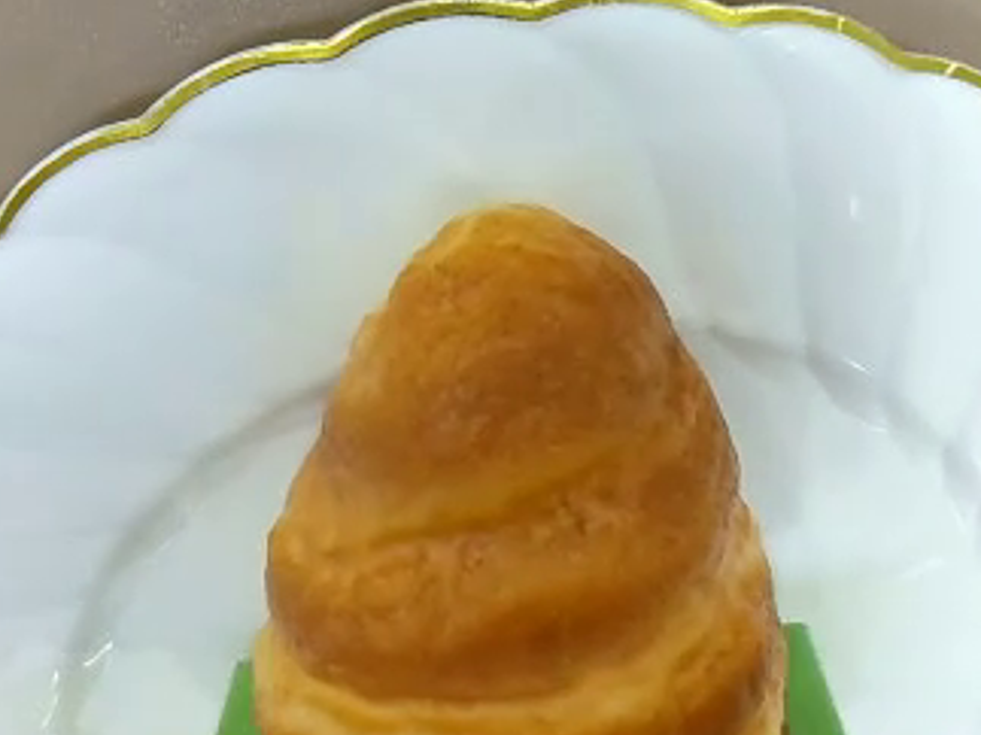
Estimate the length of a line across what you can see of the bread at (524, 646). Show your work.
True span ≈ 5.5 cm
Edge pixels: (255, 654), (778, 640)
Span in the image = sqrt((778 - 255)^2 + (654 - 640)^2) = 523 px
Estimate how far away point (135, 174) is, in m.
0.10
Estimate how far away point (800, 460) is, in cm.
12.7
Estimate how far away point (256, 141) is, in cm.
10.3
